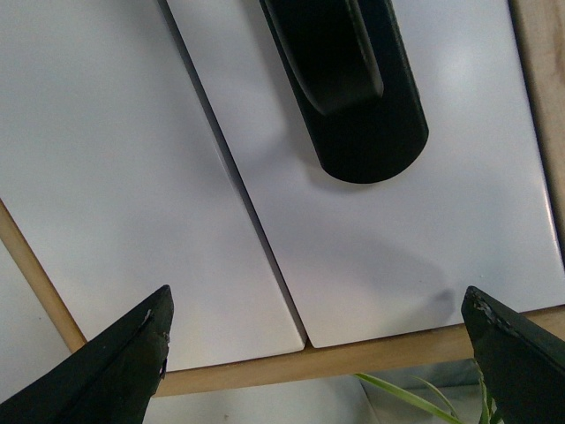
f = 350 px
depth at the point at 523,17: 7.5 cm
camera-to-point at 144,162 distance: 11.5 cm
closer: the point at 31,220 or the point at 220,176: the point at 220,176
